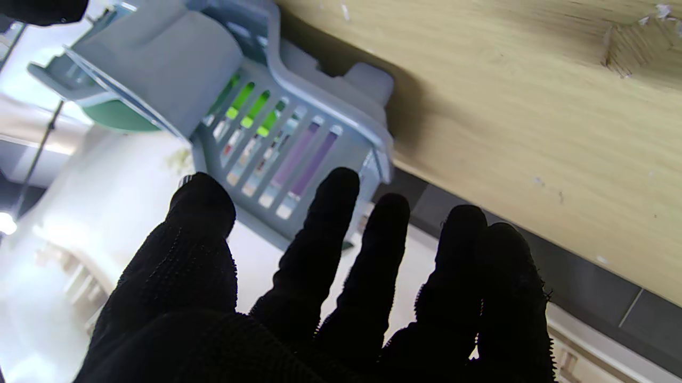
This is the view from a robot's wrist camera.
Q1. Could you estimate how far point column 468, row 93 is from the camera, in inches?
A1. around 9.5 in

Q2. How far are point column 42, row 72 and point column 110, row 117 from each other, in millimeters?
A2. around 114 mm

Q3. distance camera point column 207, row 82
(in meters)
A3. around 0.263 m

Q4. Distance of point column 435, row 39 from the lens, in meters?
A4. around 0.203 m

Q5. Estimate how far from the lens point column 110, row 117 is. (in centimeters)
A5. around 32.5 cm

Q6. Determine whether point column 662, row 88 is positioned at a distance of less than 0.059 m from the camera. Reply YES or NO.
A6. NO

